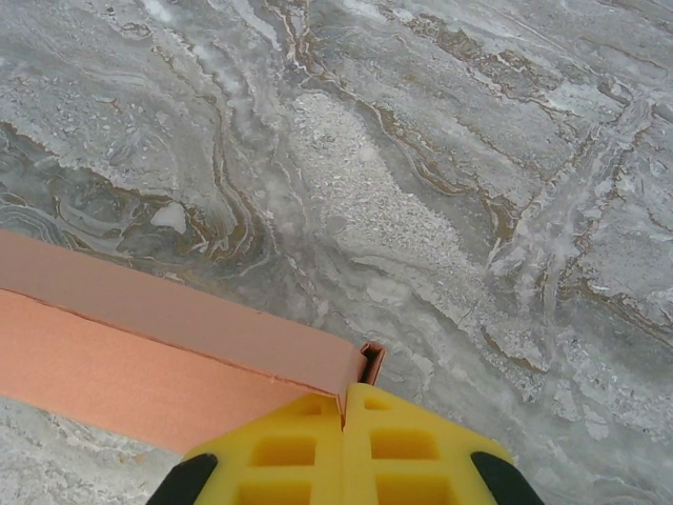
Which is closer to where the photo was taken from, the spot at (252, 283) or the spot at (628, 184)?
=> Comparing how far the spot at (252, 283) and the spot at (628, 184) are from the camera, the nearer is the spot at (252, 283).
Tell me the distance between the camera and the spot at (32, 153). Round it.
=> The spot at (32, 153) appears at a camera distance of 25 cm.
Is the spot at (437, 282) farther from the camera than the spot at (204, 106)? Answer yes or no.
=> no
Tell me the distance from the viewpoint to the spot at (463, 156). Round it.
=> The depth of the spot at (463, 156) is 27 cm.
Depth estimate for the spot at (410, 286), please. Round it.
=> The spot at (410, 286) has a depth from the camera of 23 cm.
